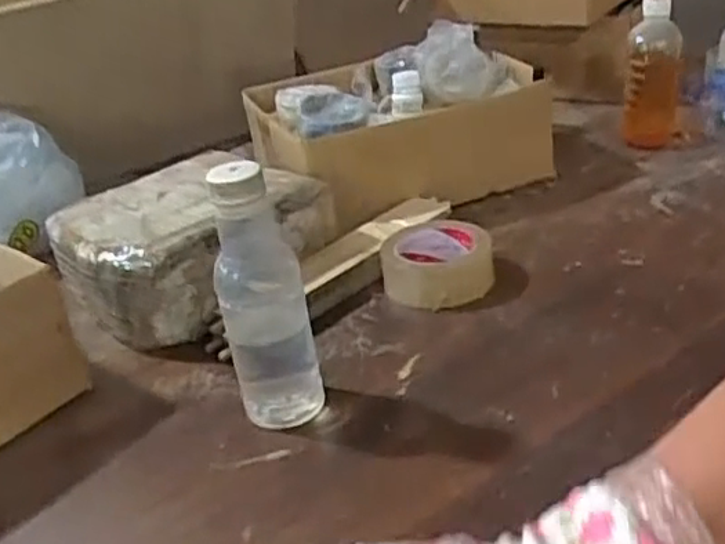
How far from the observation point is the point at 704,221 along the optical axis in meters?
0.86

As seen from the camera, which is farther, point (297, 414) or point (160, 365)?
point (160, 365)

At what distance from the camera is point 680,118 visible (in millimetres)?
1023

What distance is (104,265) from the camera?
0.74 m

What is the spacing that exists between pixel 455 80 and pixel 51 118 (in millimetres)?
540

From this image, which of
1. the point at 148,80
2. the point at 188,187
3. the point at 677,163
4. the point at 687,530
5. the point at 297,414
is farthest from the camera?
the point at 148,80

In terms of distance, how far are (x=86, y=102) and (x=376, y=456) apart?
0.73 meters

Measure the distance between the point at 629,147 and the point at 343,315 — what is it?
460 mm

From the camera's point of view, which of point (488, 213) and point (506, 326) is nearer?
point (506, 326)

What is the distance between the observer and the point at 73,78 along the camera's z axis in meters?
1.09

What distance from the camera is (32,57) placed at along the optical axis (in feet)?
3.42

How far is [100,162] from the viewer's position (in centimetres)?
117.9

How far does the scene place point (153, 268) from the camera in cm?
72.8

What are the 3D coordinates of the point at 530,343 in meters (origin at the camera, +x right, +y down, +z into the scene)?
(0.146, 0.061, 0.721)

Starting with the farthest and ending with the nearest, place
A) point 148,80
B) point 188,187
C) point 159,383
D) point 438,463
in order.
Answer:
1. point 148,80
2. point 188,187
3. point 159,383
4. point 438,463

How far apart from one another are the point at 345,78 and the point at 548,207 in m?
0.33

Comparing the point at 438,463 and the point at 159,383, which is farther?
the point at 159,383

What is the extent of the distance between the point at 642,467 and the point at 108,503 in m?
0.42

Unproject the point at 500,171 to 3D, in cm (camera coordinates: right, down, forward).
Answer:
(16.8, -12.2, 101.6)

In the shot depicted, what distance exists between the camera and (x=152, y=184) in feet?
2.88

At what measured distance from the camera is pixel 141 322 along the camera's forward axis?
0.76m

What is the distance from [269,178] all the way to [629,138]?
464mm

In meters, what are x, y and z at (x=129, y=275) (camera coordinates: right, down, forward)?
(-0.200, 0.003, 0.732)
